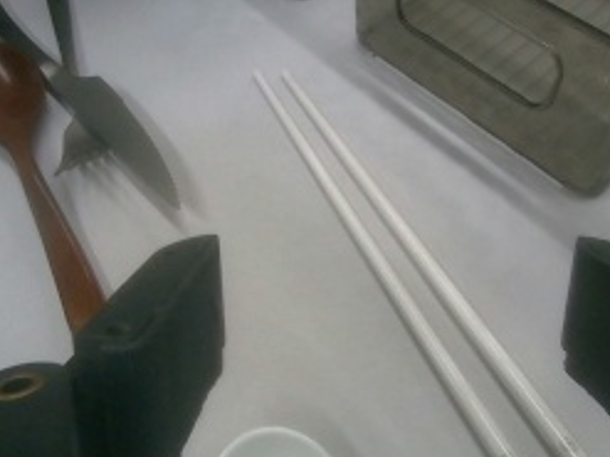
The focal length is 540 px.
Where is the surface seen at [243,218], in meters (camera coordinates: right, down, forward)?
(-0.027, -0.004, 0.239)

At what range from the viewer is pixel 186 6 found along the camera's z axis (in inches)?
12.57

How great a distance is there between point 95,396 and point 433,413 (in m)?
0.148

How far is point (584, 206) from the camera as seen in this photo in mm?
224

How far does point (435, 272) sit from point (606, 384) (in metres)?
0.132

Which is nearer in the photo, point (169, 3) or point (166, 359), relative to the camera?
point (166, 359)

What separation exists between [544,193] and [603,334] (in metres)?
0.160

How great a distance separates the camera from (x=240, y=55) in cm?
29.3

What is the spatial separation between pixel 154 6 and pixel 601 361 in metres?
0.314

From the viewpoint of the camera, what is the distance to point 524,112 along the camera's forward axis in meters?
0.219

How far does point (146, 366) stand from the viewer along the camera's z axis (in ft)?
0.220

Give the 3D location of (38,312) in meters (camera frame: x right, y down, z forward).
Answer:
(-0.108, 0.034, 0.226)

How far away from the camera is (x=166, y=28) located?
0.311m

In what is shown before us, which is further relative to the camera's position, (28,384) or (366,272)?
(366,272)

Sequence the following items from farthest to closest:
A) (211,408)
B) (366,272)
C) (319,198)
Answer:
(319,198), (366,272), (211,408)

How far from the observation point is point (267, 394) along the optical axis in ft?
0.650

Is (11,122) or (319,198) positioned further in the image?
(11,122)

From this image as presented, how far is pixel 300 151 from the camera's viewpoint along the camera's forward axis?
0.833 feet

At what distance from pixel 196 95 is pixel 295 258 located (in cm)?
11.1

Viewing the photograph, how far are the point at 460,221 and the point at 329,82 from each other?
0.102 metres

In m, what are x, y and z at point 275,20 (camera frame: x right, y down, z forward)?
(-0.016, -0.117, 0.305)

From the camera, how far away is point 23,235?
246mm

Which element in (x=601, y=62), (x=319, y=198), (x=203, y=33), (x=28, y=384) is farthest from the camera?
(x=203, y=33)
